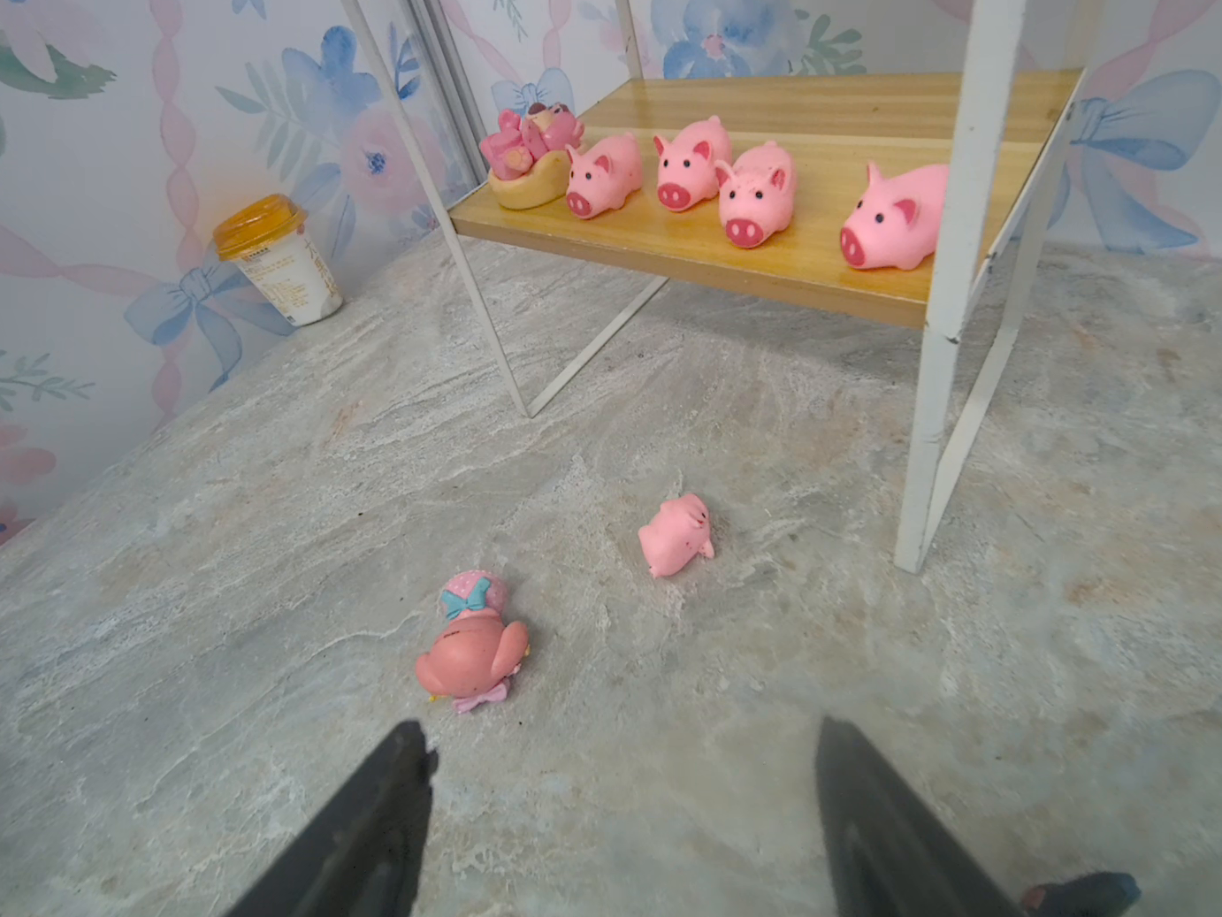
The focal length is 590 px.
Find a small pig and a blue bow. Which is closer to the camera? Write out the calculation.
Small pig: pixel (759, 180), depth ≈ 24.3 cm
Blue bow: pixel (453, 600), depth ≈ 32.7 cm
Depths: 24.3 < 32.7
Closer: small pig
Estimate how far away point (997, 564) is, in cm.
30.4
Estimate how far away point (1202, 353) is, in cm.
36.3
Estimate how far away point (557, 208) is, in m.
0.33
